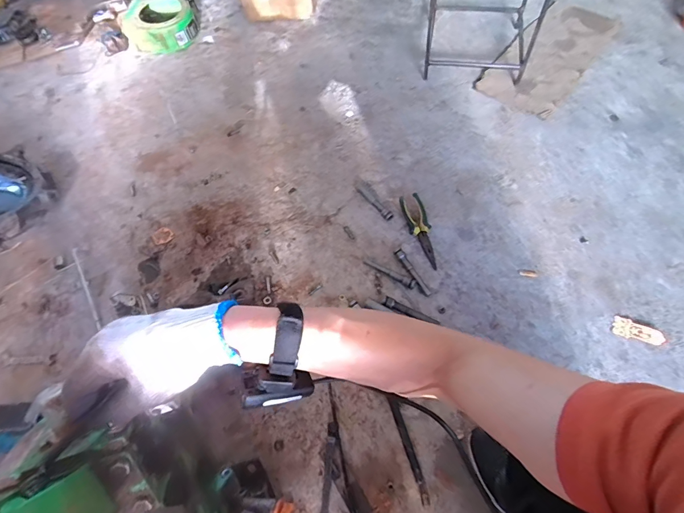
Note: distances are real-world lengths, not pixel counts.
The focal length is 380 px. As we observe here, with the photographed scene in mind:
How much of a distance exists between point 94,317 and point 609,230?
121.1cm

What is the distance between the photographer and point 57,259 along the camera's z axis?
934 mm

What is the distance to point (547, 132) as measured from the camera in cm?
100.5

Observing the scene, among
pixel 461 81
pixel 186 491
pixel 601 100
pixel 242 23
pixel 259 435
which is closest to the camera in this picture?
pixel 186 491

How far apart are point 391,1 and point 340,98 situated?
561 millimetres

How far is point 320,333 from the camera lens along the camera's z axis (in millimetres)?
358

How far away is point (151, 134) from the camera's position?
3.747 ft

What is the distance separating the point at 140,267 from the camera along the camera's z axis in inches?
36.58

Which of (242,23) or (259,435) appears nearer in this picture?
(259,435)

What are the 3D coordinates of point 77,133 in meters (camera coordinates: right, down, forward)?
(-0.806, -0.374, 1.160)

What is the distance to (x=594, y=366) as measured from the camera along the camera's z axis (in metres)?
0.76

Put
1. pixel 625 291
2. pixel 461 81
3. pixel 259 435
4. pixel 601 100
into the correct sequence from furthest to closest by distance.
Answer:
1. pixel 461 81
2. pixel 601 100
3. pixel 625 291
4. pixel 259 435

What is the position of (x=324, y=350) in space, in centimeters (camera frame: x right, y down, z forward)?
(-1.7, 9.0, 36.5)

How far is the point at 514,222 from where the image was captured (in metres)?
0.92

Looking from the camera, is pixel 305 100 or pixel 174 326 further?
pixel 305 100

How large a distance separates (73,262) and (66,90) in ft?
2.27

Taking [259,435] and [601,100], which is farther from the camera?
[601,100]

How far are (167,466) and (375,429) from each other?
0.42 metres

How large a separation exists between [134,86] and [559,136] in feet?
4.29

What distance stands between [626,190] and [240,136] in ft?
3.40

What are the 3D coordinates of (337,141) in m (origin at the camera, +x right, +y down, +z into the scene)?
(-0.014, -0.336, 1.111)

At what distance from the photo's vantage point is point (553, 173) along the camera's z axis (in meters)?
0.97

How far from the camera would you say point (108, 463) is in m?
0.36
